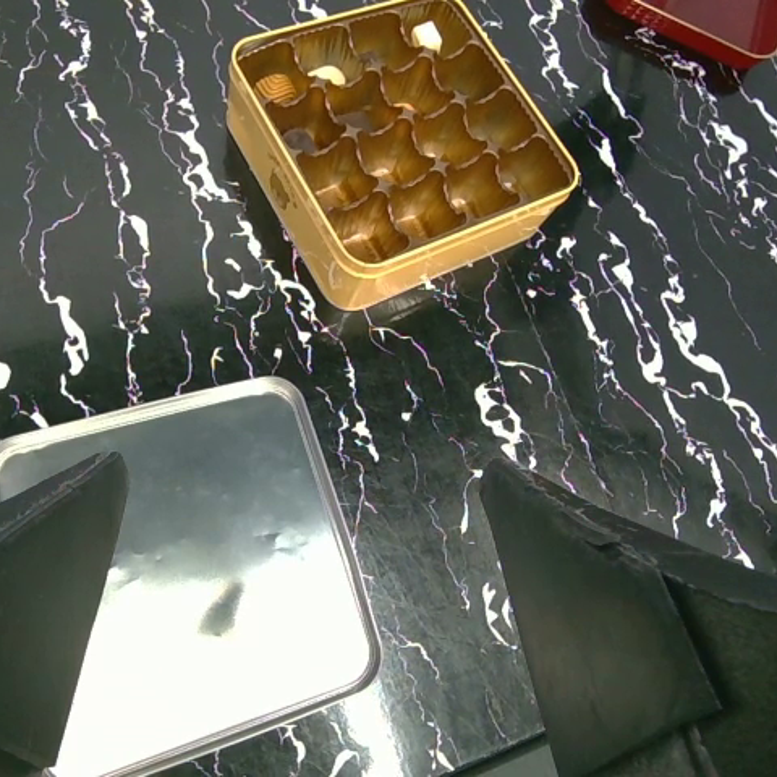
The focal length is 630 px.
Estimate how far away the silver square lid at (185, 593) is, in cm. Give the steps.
Actual size ≈ 18.9 cm
Opposite edges: (136, 406), (225, 743)
Size in pixels = √((225 - 136)² + (743 - 406)²) = 349 px
Distance = focal length · actual size / size in pixels = 630 · 18.9 / 349 = 34.1 cm
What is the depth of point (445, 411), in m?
0.405
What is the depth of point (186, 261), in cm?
40.8
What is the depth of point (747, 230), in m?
0.500
